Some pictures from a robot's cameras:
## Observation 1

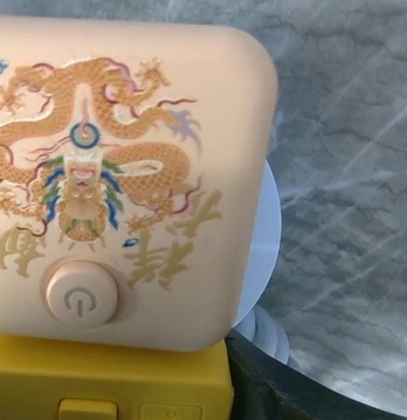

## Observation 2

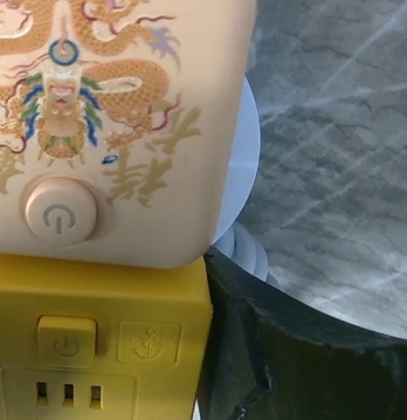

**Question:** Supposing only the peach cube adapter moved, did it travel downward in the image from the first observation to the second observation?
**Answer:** no

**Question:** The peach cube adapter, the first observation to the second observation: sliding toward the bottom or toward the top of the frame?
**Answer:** toward the top

